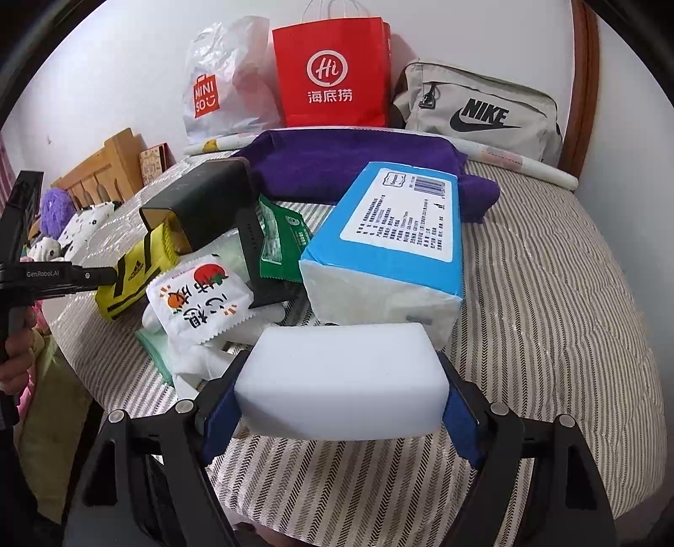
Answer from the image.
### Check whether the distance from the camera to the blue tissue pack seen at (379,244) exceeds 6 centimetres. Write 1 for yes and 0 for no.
1

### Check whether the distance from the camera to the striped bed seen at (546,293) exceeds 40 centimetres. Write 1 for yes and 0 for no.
0

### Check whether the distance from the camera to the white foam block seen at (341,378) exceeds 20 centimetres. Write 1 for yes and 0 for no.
0

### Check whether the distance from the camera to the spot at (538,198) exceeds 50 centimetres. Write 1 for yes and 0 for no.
0

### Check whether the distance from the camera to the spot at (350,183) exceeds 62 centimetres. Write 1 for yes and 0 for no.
0

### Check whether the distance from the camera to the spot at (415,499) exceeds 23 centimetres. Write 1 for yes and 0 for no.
0

